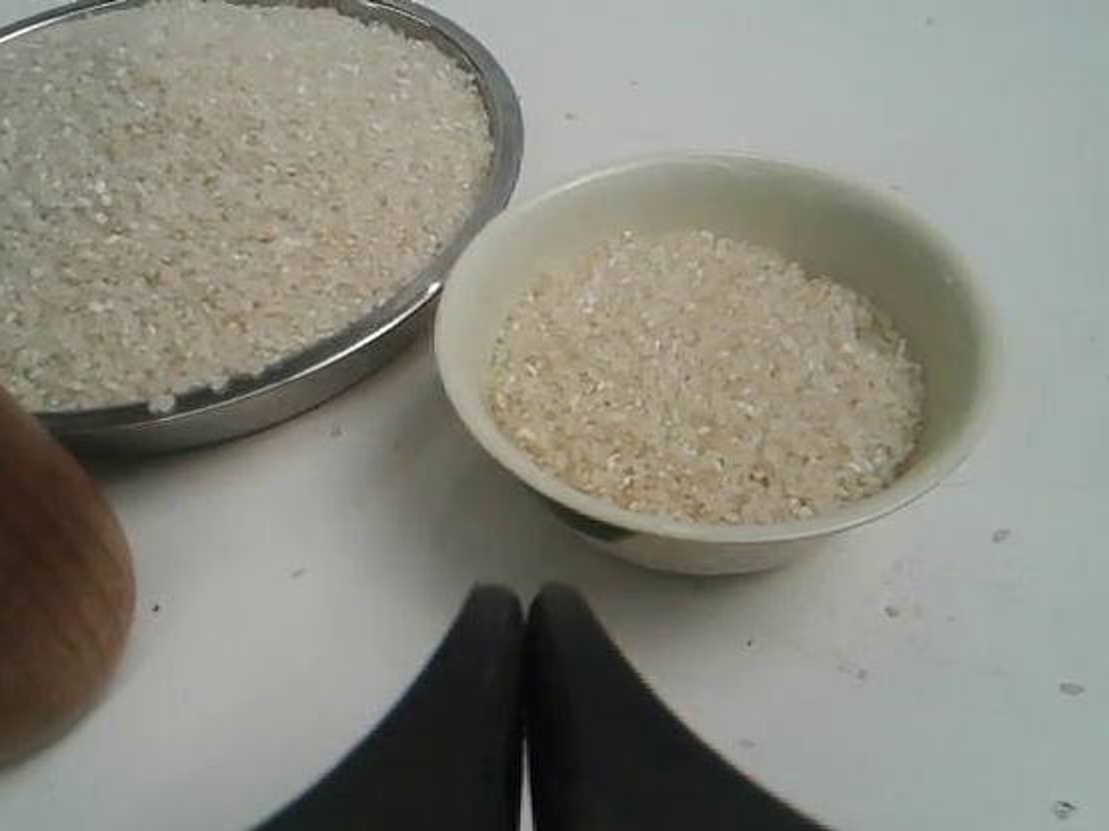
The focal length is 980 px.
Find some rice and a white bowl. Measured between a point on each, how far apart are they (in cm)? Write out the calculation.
Rice: pixel (691, 379), depth ≈ 23.9 cm
White bowl: pixel (855, 235), depth ≈ 26.3 cm
Gap in the image plane ≈ 6.2 cm
Depth gap = 26.3 - 23.9 = 2.4 cm
Straight-line distance = √(gap in the image plane² + depth gap²) = √(6.2² + 2.4²) = 6.6 cm
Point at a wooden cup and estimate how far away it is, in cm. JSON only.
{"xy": [1, 559], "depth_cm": 18.5}
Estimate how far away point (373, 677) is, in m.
0.239
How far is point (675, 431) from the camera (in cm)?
23.0
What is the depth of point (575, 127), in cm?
38.1
